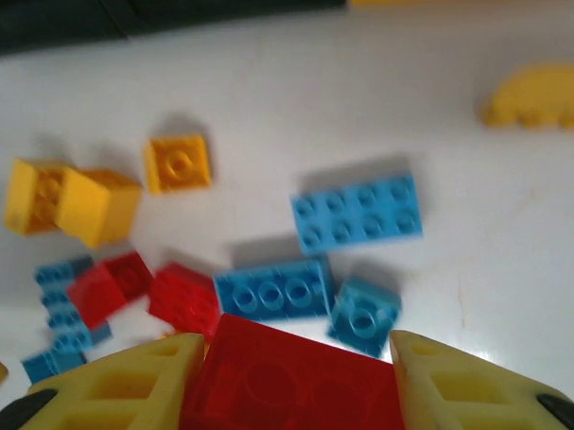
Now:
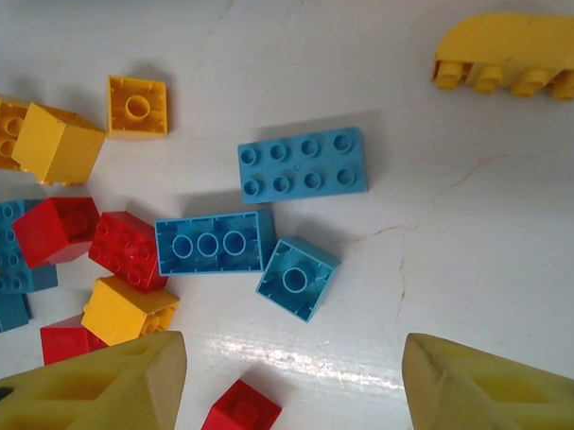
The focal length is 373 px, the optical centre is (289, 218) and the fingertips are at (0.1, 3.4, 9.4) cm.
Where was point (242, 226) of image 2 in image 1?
[302, 274]
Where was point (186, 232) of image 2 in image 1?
[246, 283]
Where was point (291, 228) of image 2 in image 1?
[346, 267]
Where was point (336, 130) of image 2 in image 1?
[389, 179]
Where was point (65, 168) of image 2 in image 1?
[111, 230]
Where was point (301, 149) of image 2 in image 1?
[357, 199]
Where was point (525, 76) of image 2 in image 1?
out of view
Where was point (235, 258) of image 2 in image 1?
[300, 306]
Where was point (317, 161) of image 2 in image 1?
[373, 209]
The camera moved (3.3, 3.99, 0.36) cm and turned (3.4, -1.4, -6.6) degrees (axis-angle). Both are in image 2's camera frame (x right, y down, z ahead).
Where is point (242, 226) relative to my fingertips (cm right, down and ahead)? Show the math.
Same point in image 1: (302, 274)
Lens distortion: small
Without the rotation = (302, 274) rotated by (-3.4, 1.4, 6.6) degrees = (303, 299)
Disparity in y = 299 - 226 = 73 px
Pixels from centre = 299 - 218 = 81 px
Depth = (focal length * move down - pixels from centre * move ahead) / disparity = (373 * 3.99 - 81 * 0.36) / 73 = (1488.27 - 29.16) / 73 = 1459.11 / 73 = 20.0 cm
Right of the camera = (x - centre x) * depth / focal length = (242 - 289) * 20.0 / 373 = -2.5 cm
Down from the camera = (y - centre y) * depth / focal length = (226 - 218) * 20.0 / 373 = 0.4 cm
Offset = (right, down, depth) - fingertips = (-2.5, 0.4, 20.0) - (0.1, 3.4, 9.4) = (-2.6, -3.0, 10.6) cm
Between the fingers? no
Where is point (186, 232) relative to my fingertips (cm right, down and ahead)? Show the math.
Same point in image 1: (246, 283)
Lens distortion: small
Without the rotation = (246, 283) rotated by (-3.4, 1.4, 6.6) degrees = (246, 301)
Disparity in y = 301 - 232 = 69 px
Pixels from centre = 301 - 218 = 83 px
Depth = (focal length * move down - pixels from centre * move ahead) / disparity = (373 * 3.99 - 83 * 0.36) / 69 = (1488.27 - 29.88) / 69 = 1458.39 / 69 = 21.1 cm
Right of the camera = (x - centre x) * depth / focal length = (186 - 289) * 21.1 / 373 = -5.8 cm
Down from the camera = (y - centre y) * depth / focal length = (232 - 218) * 21.1 / 373 = 0.8 cm
Offset = (right, down, depth) - fingertips = (-5.8, 0.8, 21.1) - (0.1, 3.4, 9.4) = (-5.9, -2.6, 11.7) cm
Between the fingers? no
